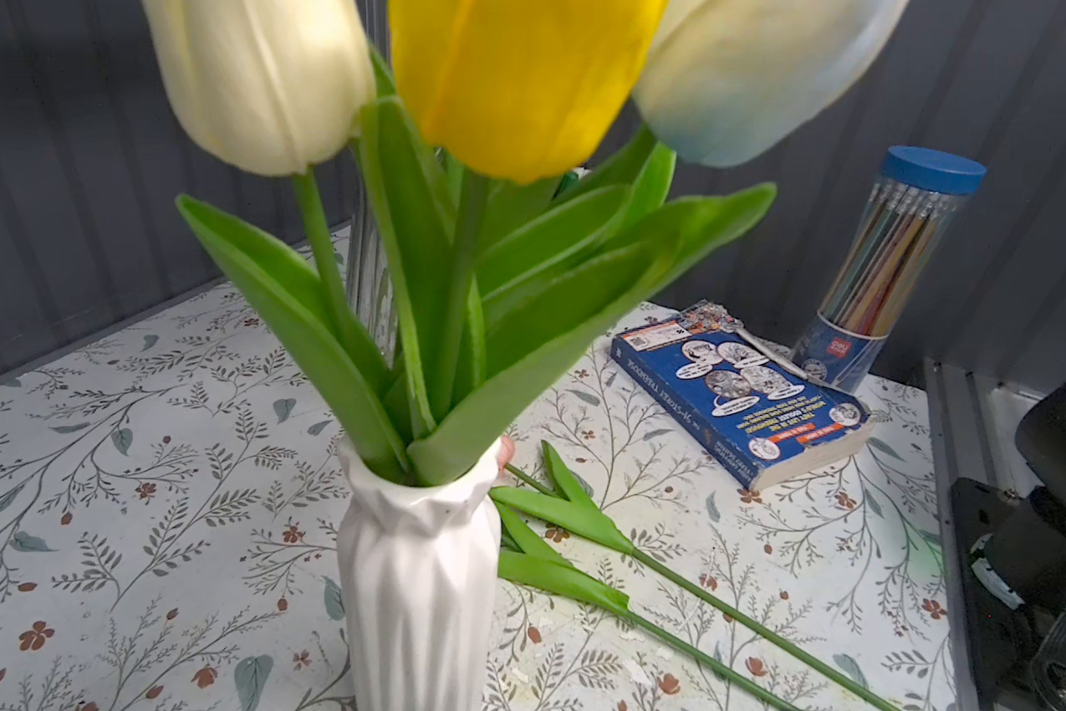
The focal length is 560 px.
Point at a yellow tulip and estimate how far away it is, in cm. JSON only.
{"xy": [527, 5], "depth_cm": 6.1}
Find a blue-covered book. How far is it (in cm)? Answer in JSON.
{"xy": [773, 423], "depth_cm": 46.4}
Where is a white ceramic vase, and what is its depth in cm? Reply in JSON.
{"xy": [416, 541], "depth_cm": 17.7}
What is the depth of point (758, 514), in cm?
42.4
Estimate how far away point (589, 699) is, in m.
0.308
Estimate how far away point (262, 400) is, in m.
0.475
